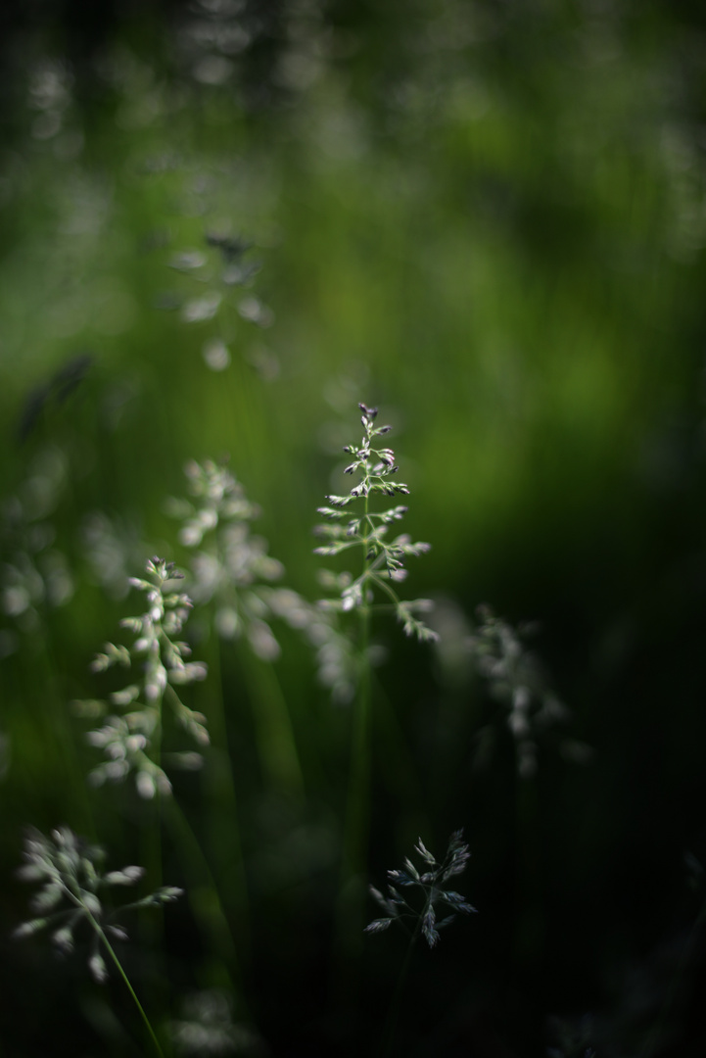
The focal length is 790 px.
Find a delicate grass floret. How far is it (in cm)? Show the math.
Position in the image: (373, 533)
Edge pixels: (360, 405), (404, 633)
Apparent span = √((404 - 360)² + (633 - 405)²) = 232 px
Actual span ≈ 5.8 cm
Depth = focal length × actual span / apparent span = 790 × 5.8 / 232 = 19.8 cm
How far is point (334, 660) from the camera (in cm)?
27.2
